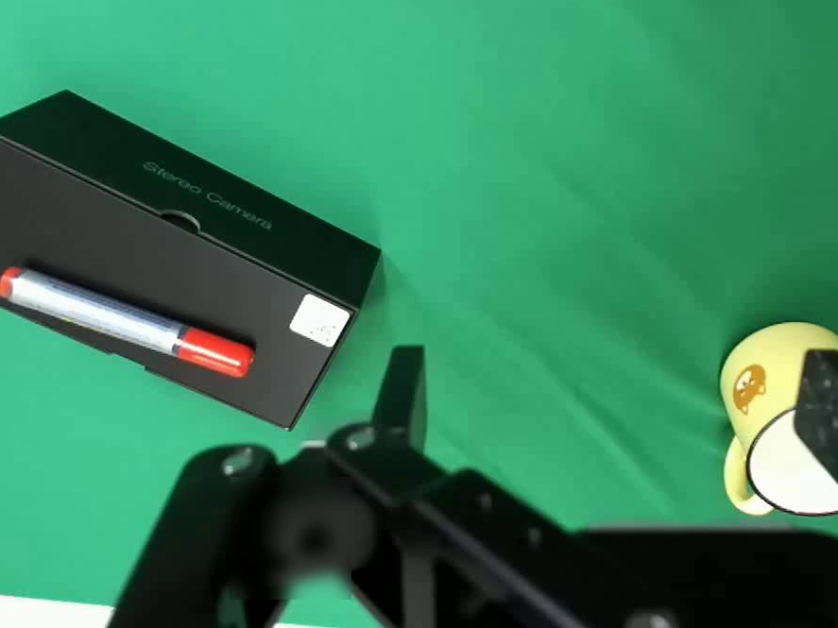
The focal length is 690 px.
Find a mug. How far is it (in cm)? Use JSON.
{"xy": [785, 360], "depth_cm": 42.1}
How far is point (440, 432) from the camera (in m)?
0.518
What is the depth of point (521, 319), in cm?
46.4
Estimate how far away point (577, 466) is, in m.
0.532
